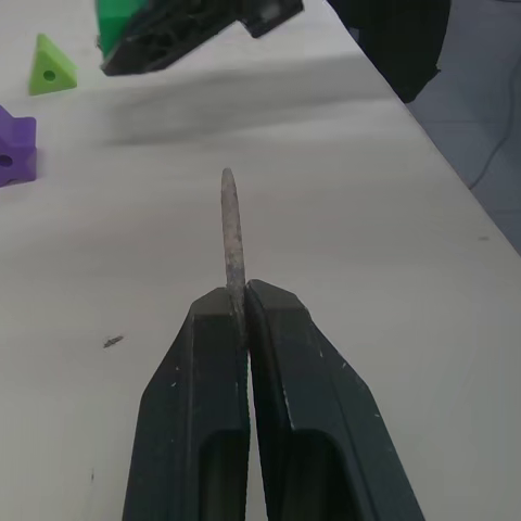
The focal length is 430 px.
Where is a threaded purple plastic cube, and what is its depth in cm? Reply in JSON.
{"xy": [3, 143], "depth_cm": 20.9}
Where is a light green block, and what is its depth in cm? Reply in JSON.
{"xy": [54, 75], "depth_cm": 29.0}
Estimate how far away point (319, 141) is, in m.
0.234
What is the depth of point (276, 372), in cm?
6.7
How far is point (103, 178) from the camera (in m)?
0.223
